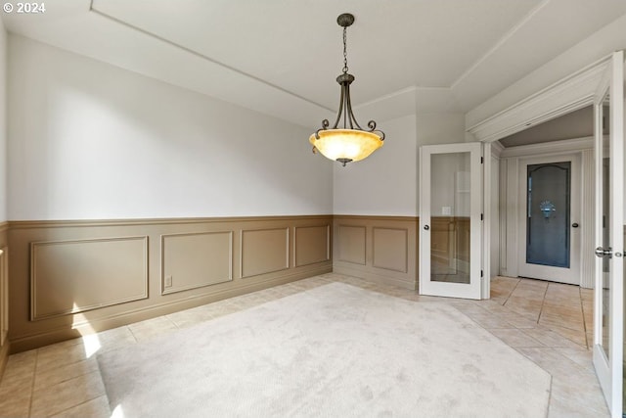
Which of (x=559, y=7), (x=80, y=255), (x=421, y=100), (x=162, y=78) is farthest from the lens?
(x=421, y=100)

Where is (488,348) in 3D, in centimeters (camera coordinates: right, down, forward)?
(144, 114, 230)

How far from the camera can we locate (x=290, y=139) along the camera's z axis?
438cm

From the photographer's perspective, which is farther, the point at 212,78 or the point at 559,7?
the point at 212,78

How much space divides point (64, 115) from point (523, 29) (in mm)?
3823

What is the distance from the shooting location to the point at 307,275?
15.1 ft

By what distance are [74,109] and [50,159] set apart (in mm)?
490

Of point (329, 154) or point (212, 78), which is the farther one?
point (212, 78)

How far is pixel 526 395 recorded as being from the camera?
1711 millimetres

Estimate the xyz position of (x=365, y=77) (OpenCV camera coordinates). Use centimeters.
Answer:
(58, -145, 310)

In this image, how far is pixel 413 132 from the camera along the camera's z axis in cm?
397

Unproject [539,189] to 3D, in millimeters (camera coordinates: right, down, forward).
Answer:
(3615, -312, 4473)

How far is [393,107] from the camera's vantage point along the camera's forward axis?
12.5 feet

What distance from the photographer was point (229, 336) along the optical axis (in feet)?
8.23

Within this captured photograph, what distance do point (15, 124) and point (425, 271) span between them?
4463 mm

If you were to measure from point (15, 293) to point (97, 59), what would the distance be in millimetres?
2119

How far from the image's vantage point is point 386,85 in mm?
3277

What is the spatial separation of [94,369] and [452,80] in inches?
164

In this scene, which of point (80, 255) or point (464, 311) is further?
point (464, 311)

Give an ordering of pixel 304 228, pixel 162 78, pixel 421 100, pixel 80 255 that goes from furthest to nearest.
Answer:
pixel 304 228, pixel 421 100, pixel 162 78, pixel 80 255

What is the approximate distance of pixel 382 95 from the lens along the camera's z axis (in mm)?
3547

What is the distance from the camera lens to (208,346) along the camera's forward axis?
2324mm

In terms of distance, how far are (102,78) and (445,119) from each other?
402 centimetres
